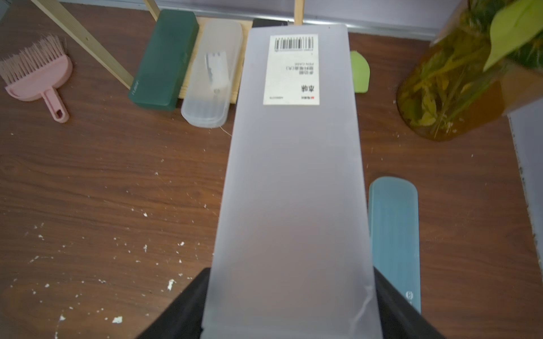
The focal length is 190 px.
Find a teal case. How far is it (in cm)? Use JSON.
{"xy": [393, 208], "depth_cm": 31.5}
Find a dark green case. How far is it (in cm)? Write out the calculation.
Location: (153, 93)
Opposite edges: (144, 53), (187, 66)
Size in the image = √((187 − 144)² + (66 − 53)²) = 45 px
Actual size ≈ 8.9 cm
Depth = focal length × actual size ÷ size in the image = 190 × 8.9 ÷ 45 = 37.6 cm
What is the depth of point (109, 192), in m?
0.342
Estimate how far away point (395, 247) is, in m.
0.297
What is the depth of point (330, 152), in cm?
10.4
